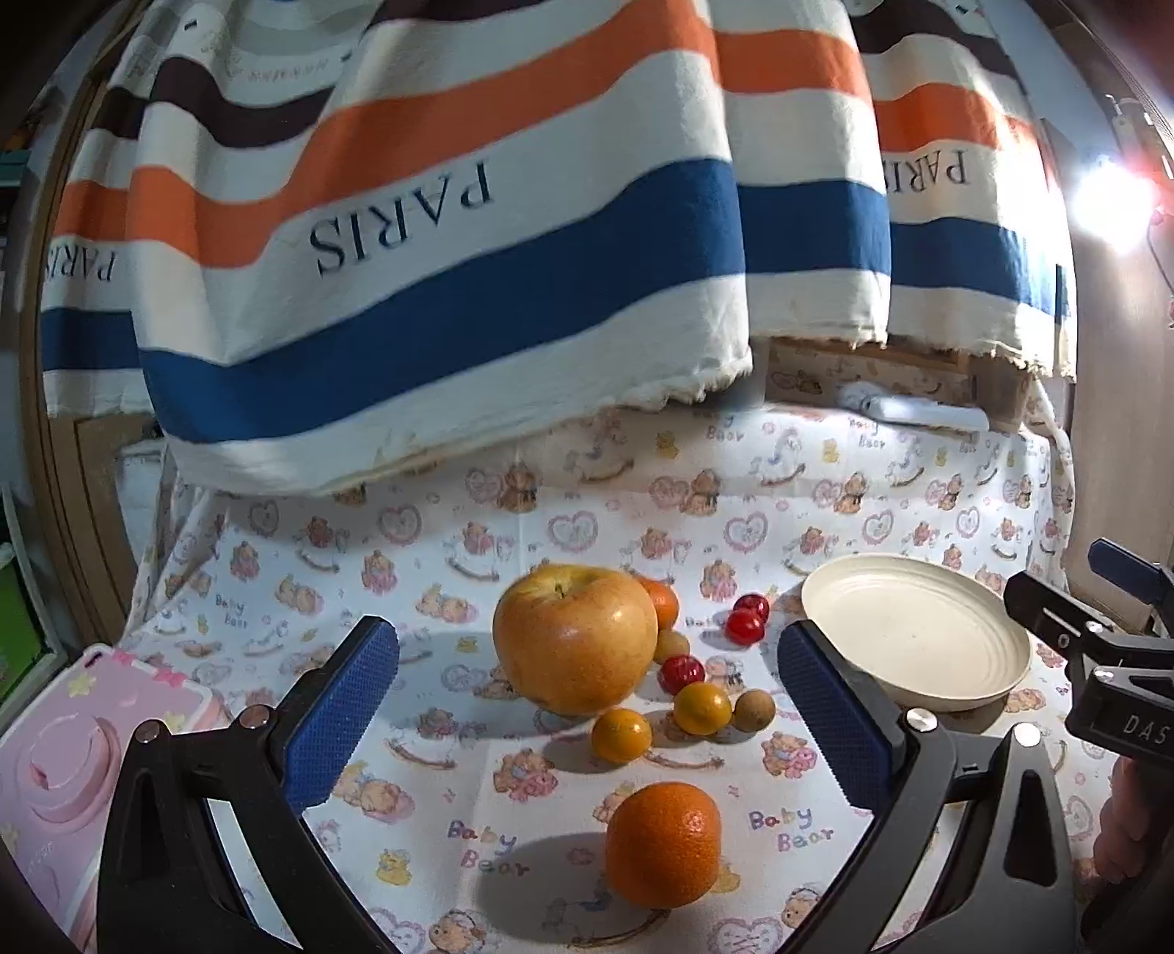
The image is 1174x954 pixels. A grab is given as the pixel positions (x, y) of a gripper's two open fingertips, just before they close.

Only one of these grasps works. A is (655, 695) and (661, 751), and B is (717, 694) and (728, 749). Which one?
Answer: B

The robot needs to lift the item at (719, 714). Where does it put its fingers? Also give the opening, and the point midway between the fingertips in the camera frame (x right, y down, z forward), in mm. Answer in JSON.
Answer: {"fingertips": [[718, 767], [721, 683]], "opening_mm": 63, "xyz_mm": [70, 120, 204]}

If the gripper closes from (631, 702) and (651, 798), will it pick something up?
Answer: Yes

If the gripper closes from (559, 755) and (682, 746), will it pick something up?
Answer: Yes

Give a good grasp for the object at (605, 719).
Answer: [[554, 749], [685, 743]]

